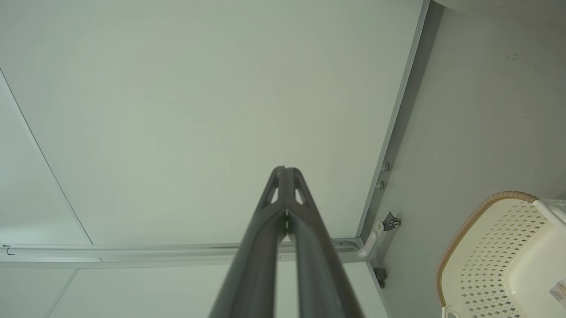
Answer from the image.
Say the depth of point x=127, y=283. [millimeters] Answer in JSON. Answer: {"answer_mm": 817}
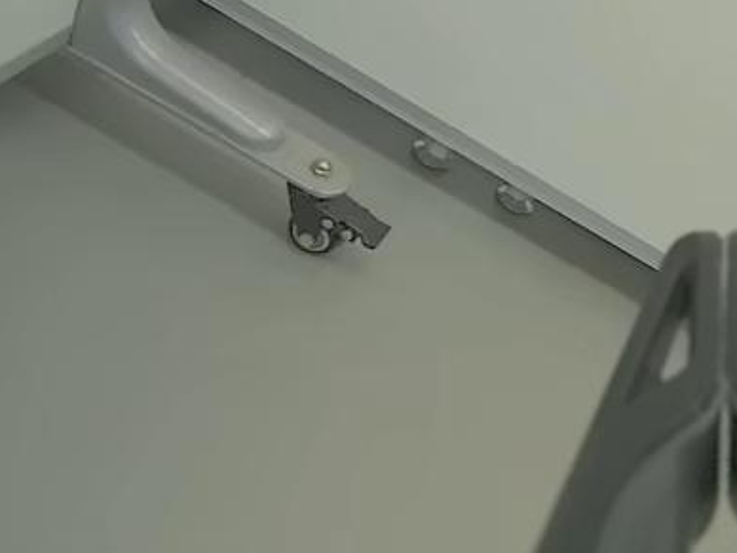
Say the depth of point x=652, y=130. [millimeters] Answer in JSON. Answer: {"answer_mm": 741}
